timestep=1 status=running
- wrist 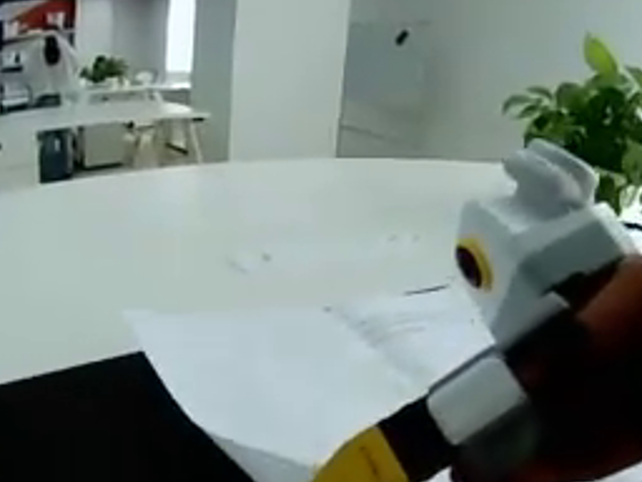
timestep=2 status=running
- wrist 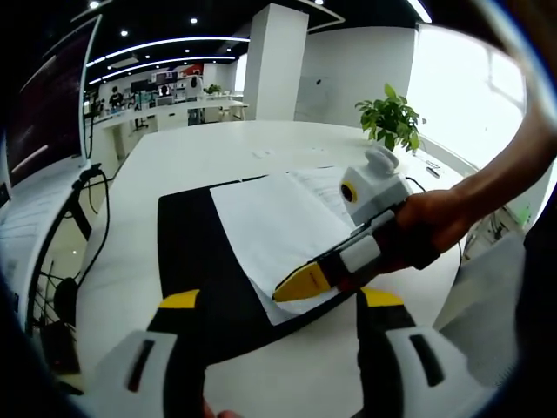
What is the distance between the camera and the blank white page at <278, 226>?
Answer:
0.29 metres
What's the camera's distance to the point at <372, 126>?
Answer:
0.79 metres
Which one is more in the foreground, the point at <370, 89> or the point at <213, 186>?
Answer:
the point at <213, 186>
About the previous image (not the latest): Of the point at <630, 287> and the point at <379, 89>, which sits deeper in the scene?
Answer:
the point at <379, 89>
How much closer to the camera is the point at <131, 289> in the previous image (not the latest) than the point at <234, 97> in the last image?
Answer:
3.94 metres
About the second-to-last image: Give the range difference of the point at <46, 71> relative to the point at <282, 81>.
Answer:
0.87 metres
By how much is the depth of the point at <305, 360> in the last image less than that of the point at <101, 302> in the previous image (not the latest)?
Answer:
0.35 metres
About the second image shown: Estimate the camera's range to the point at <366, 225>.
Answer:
0.17 metres
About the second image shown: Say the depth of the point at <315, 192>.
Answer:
0.38 metres
